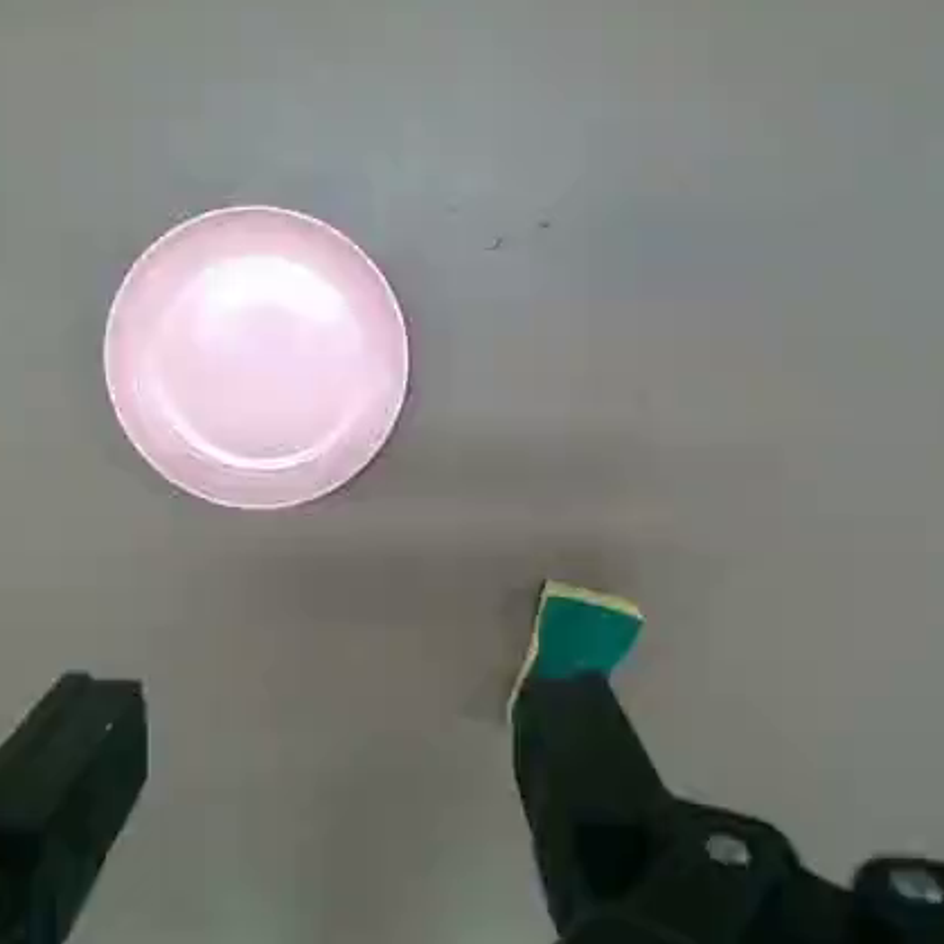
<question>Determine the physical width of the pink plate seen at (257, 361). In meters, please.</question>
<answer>0.198 meters</answer>
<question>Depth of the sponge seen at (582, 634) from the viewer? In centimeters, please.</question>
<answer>59.5 centimeters</answer>
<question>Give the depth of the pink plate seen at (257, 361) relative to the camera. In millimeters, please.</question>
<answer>589 millimeters</answer>
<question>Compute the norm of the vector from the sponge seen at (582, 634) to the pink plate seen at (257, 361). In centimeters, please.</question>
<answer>28.8 centimeters</answer>
